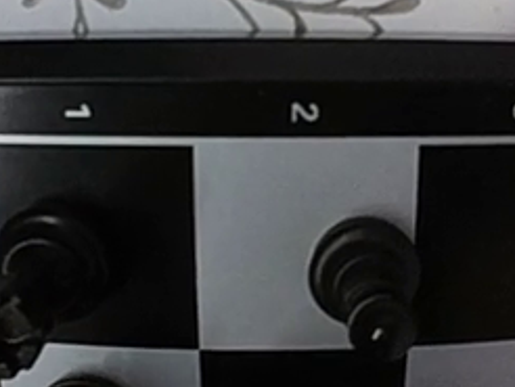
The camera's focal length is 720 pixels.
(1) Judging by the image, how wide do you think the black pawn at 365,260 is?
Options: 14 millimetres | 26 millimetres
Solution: 14 millimetres
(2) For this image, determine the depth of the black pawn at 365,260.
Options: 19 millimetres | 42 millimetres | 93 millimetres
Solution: 93 millimetres
